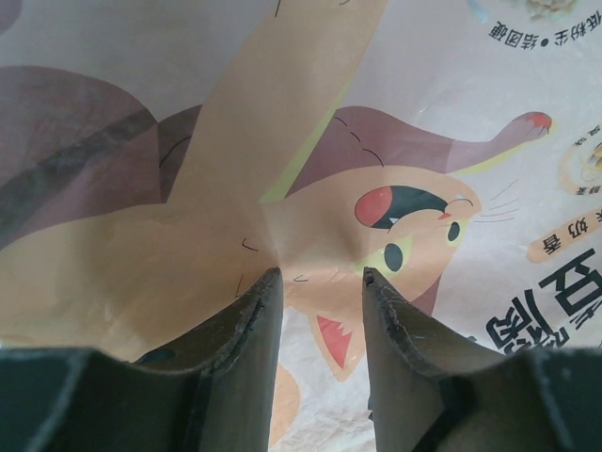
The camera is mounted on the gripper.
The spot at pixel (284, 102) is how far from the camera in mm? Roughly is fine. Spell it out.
One hundred twenty-six millimetres.
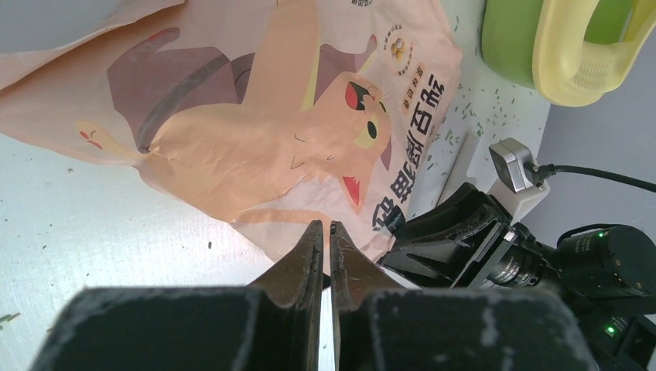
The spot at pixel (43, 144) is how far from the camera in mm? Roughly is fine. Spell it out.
One hundred sixty millimetres.
